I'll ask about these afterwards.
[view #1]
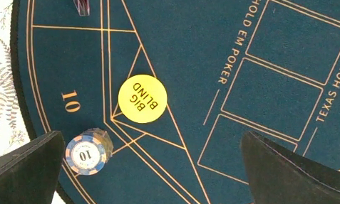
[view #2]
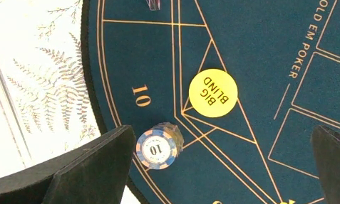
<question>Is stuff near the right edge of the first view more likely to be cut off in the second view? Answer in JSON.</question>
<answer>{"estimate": "yes"}</answer>
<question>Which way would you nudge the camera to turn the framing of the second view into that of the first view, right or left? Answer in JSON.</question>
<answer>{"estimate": "right"}</answer>
